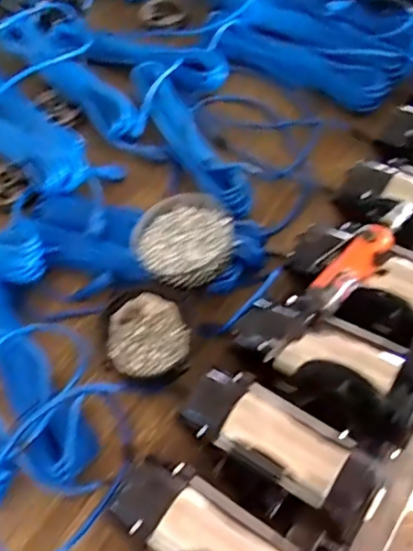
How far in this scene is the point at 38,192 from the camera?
0.889 meters

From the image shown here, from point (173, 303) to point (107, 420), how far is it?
176mm

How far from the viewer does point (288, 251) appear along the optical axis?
85.2 cm

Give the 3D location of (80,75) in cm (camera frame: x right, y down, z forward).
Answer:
(-22.6, -35.7, 106.8)

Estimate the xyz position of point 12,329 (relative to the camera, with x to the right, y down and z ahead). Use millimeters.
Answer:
(-256, 72, 771)

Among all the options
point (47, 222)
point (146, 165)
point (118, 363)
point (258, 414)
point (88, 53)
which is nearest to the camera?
point (258, 414)

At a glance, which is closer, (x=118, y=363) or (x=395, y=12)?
(x=118, y=363)

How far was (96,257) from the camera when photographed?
2.822 feet

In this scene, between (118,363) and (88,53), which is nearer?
(118,363)

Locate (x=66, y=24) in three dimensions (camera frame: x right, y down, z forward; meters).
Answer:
(-0.271, -0.485, 1.159)

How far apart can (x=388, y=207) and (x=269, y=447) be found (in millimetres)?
359

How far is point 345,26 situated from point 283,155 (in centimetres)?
26.9

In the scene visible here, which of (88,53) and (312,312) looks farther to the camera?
(88,53)

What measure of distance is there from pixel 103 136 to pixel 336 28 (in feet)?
1.523

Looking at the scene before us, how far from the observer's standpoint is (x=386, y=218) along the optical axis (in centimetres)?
76.0

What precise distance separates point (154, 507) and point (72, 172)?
1.671 ft

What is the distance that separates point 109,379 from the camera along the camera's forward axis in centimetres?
71.4

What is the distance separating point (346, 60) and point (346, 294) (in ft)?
1.753

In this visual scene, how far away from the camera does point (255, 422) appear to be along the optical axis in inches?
26.16

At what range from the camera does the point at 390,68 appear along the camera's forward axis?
1.039 m

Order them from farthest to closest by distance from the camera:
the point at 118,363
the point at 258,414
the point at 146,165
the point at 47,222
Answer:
the point at 146,165 > the point at 47,222 > the point at 118,363 > the point at 258,414

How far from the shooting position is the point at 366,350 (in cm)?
70.5

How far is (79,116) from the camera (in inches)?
41.03
